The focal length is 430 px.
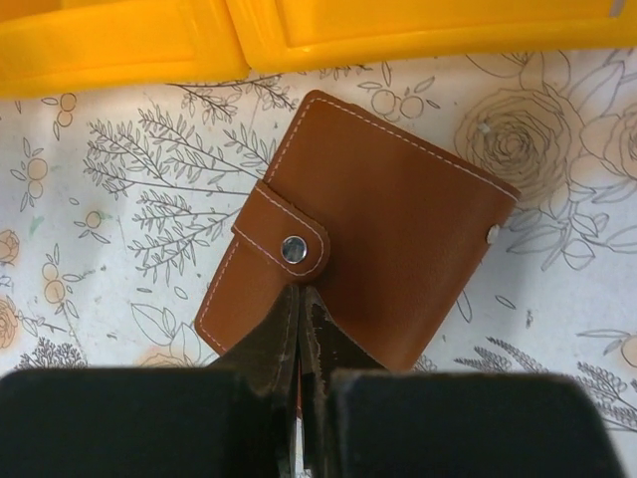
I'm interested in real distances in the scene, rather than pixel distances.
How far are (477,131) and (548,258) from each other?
0.162 feet

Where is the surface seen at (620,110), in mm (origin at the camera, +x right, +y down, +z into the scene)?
(97, -41, 141)

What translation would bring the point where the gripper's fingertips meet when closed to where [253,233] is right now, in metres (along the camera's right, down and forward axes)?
(-0.017, -0.022, 0.004)

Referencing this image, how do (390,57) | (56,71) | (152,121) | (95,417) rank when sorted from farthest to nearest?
1. (152,121)
2. (56,71)
3. (390,57)
4. (95,417)

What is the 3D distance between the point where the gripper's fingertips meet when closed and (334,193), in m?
0.04

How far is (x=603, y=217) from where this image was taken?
142 mm

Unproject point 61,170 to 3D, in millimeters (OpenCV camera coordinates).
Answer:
(-124, -33, 201)

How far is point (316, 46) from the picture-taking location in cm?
13.2

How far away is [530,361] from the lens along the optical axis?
0.15m

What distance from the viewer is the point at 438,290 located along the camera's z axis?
137 mm

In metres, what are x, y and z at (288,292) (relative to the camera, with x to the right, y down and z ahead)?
(-0.010, 0.017, 0.134)

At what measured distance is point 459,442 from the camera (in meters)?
0.03

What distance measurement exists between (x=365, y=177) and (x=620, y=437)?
0.12 m

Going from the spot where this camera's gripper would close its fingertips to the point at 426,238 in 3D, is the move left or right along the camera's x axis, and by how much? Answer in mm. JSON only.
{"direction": "right", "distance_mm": 40}

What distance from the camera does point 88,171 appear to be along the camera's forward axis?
197 millimetres

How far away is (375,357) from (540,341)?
0.06m

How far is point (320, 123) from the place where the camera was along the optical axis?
0.15 meters

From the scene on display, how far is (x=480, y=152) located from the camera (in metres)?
0.15

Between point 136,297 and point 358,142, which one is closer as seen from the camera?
point 358,142

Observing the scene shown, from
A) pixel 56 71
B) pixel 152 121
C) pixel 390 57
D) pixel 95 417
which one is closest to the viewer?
pixel 95 417

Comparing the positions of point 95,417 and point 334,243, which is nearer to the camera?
point 95,417

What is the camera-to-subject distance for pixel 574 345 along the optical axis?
14.4cm

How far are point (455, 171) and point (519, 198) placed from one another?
22 millimetres

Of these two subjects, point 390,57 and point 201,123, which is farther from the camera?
point 201,123

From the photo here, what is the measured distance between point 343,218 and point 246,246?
0.124 ft

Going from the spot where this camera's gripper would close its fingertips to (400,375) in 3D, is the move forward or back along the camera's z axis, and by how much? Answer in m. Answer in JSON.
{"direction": "back", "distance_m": 0.115}

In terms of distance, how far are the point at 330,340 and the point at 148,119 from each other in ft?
0.47
